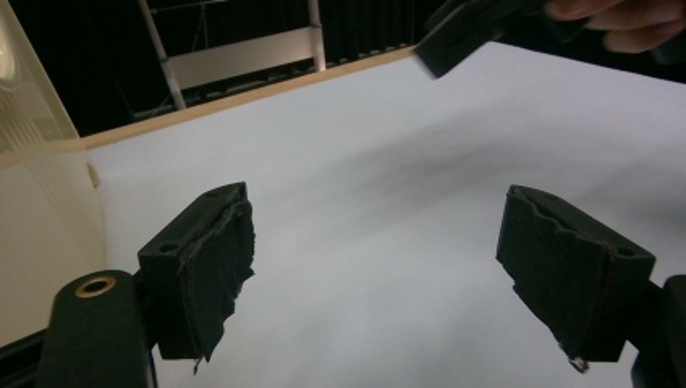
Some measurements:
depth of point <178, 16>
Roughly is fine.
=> approximately 5 ft
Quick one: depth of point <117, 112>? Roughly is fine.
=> approximately 5 ft
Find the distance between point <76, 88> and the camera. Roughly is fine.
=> approximately 5 ft
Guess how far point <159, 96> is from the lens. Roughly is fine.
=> approximately 6 ft
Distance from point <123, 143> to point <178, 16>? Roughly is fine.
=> approximately 5 ft
